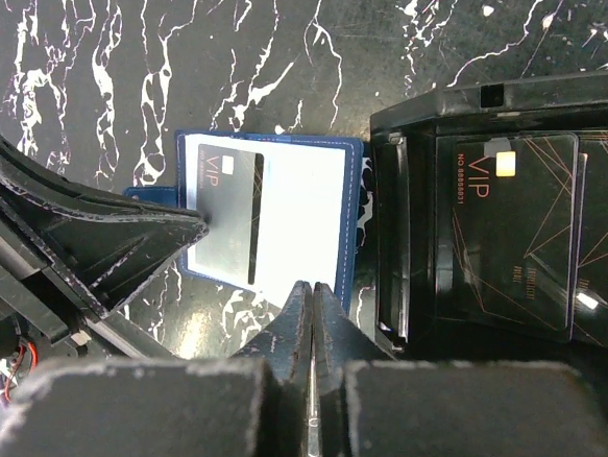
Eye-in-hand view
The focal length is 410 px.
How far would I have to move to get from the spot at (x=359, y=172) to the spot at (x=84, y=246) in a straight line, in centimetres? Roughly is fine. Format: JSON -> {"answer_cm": 15}
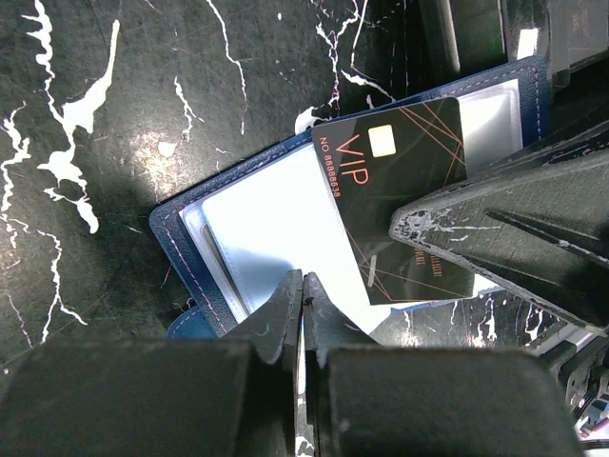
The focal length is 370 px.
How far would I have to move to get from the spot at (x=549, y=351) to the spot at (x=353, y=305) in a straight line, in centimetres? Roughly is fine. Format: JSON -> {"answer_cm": 26}
